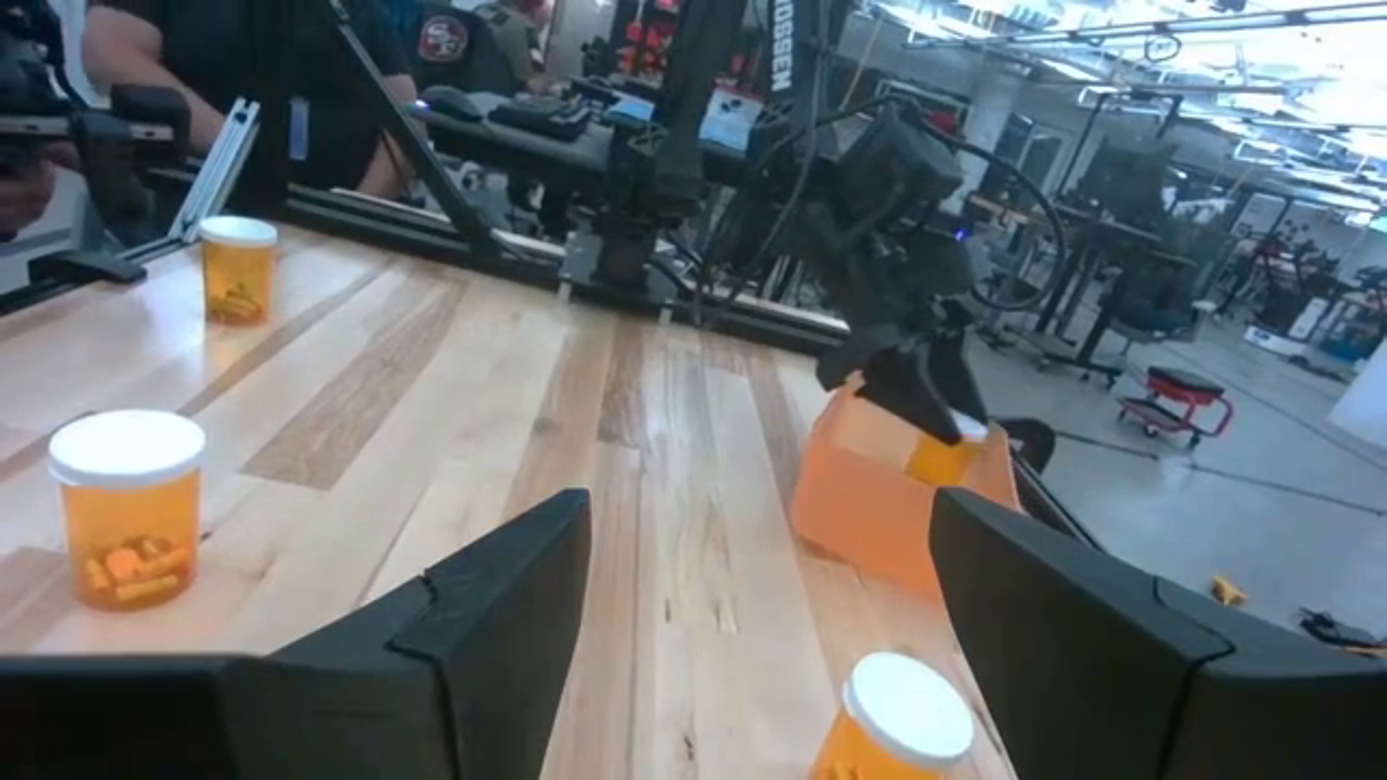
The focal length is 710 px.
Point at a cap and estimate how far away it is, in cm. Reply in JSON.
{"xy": [232, 230], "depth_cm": 47.2}
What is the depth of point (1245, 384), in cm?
470.2
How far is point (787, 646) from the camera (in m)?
0.36
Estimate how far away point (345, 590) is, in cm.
31.1
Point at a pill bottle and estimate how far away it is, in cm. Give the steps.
Pixel: (122, 453)
Endpoints: (127, 410), (127, 609)
Size in the image = 609 - 410 = 199 px
Physical size ~ 7.7 cm
Depth = focal length * physical size / size in the image = 710 * 7.7 / 199 = 27.5 cm
